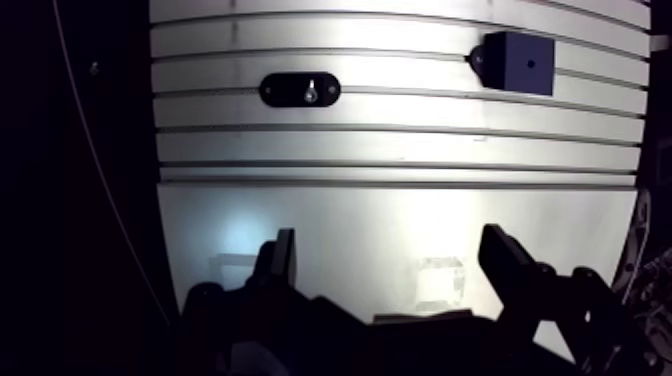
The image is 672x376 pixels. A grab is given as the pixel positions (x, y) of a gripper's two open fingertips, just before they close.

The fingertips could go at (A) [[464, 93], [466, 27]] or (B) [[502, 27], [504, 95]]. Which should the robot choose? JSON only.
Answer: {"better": "B", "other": "misses"}

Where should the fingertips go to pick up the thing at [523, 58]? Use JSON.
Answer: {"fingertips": [[511, 96], [514, 28]]}

